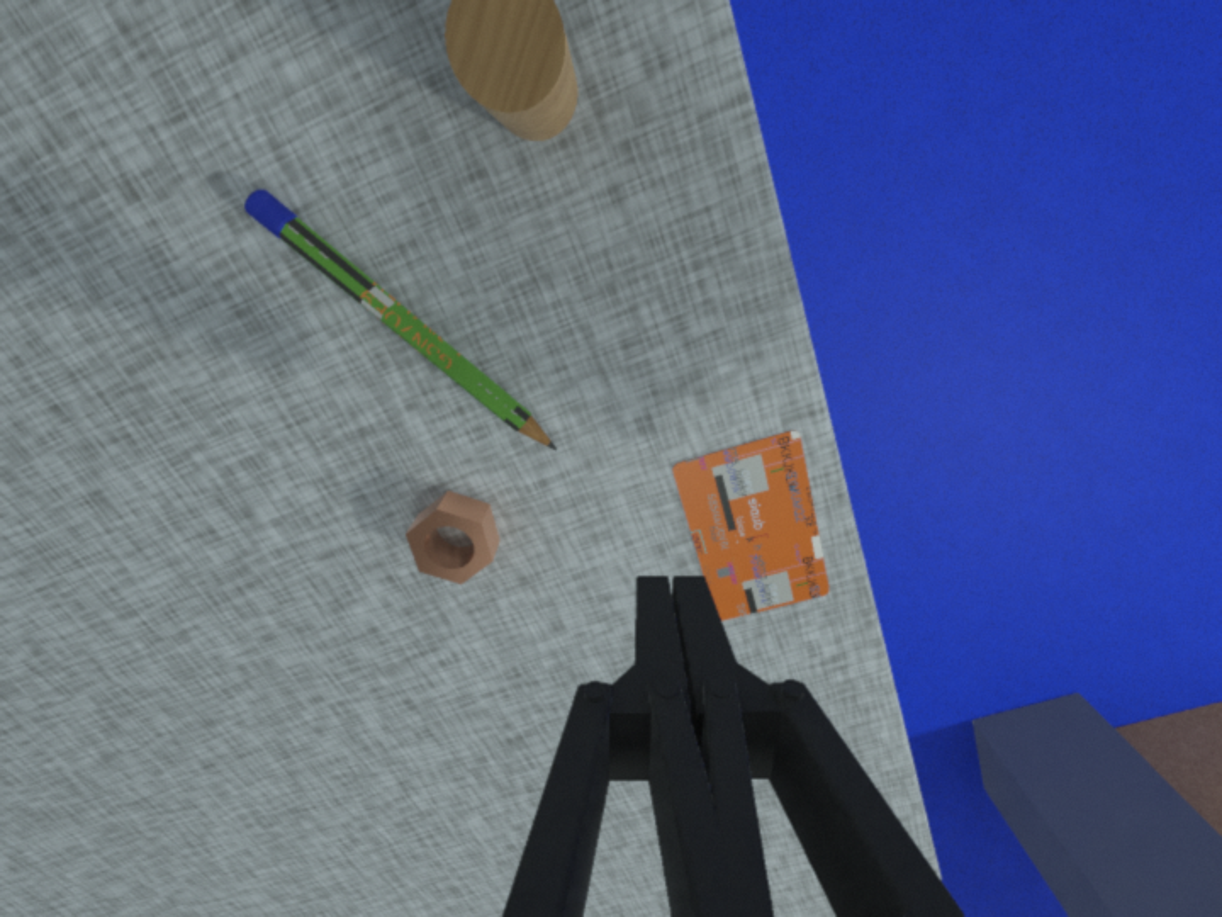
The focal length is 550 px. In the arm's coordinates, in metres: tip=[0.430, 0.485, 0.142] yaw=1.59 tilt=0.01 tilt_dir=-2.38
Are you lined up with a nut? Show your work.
Nut: pixel (442, 551)
Going straight down, the gripper lands at: (650, 482)
Offset right in the image ≈ -0.091 m
Offset up in the image ≈ -0.029 m
Image right, in the arm's axes = (cos(yaw), sin(yaw)) = (cos(1.59), sin(1.59)) = (-0.019, 1.000)
Image up, in the arm's axes = (-sin(yaw), cos(yaw)) = (-1.000, -0.019)
Move = offset right × image right + offset up × image up = -0.091 × (-0.019, 1.000) + (-0.029) × (-1.000, -0.019) = (0.031, -0.090) m
Goal = tip + move = (0.430, 0.485) + (0.031, -0.090) = (0.461, 0.395) m
Distance to move = √(0.031² + (-0.090)²) = 0.095 m
Lined up (within 0.02 m)? 0.095 ≥ 0.02, so no
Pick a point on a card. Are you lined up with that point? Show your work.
Card: pixel (754, 525)
Going straight down, the gripper lands at: (650, 482)
Offset right in the image ≈ 0.046 m
Offset up in the image ≈ -0.020 m
Image right, in the arm's axes = (cos(yaw), sin(yaw)) = (cos(1.59), sin(1.59)) = (-0.019, 1.000)
Image up, in the arm's axes = (-sin(yaw), cos(yaw)) = (-1.000, -0.019)
Move = offset right × image right + offset up × image up = 0.046 × (-0.019, 1.000) + (-0.020) × (-1.000, -0.019) = (0.019, 0.046) m
Goal = tip + move = (0.430, 0.485) + (0.019, 0.046) = (0.449, 0.531) m
Distance to move = √(0.019² + 0.046²) = 0.050 m
Lined up (within 0.02 m)? 0.050 ≥ 0.02, so no
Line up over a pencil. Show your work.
Pencil: pixel (391, 313)
Going straight down, the gripper lands at: (650, 482)
Offset right in the image ≈ -0.096 m
Offset up in the image ≈ 0.073 m
Image right, in the arm's axes = (cos(yaw), sin(yaw)) = (cos(1.59), sin(1.59)) = (-0.019, 1.000)
Image up, in the arm's axes = (-sin(yaw), cos(yaw)) = (-1.000, -0.019)
Move = offset right × image right + offset up × image up = -0.096 × (-0.019, 1.000) + 0.073 × (-1.000, -0.019) = (-0.071, -0.097) m
Goal = tip + move = (0.430, 0.485) + (-0.071, -0.097) = (0.359, 0.388) m
Distance to move = √((-0.071)² + (-0.097)²) = 0.120 m
Lined up already (within 0.02 m)? 0.120 ≥ 0.02, so no
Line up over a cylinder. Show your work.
Cylinder: pixel (515, 63)
Going straight down, the gripper lands at: (650, 482)
Offset right in the image ≈ -0.039 m
Offset up in the image ≈ 0.137 m
Image right, in the arm's axes = (cos(yaw), sin(yaw)) = (cos(1.59), sin(1.59)) = (-0.019, 1.000)
Image up, in the arm's axes = (-sin(yaw), cos(yaw)) = (-1.000, -0.019)
Move = offset right × image right + offset up × image up = -0.039 × (-0.019, 1.000) + 0.137 × (-1.000, -0.019) = (-0.136, -0.042) m
Goal = tip + move = (0.430, 0.485) + (-0.136, -0.042) = (0.294, 0.443) m
Distance to move = √((-0.136)² + (-0.042)²) = 0.142 m
Lined up already (within 0.02 m)? 0.142 ≥ 0.02, so no
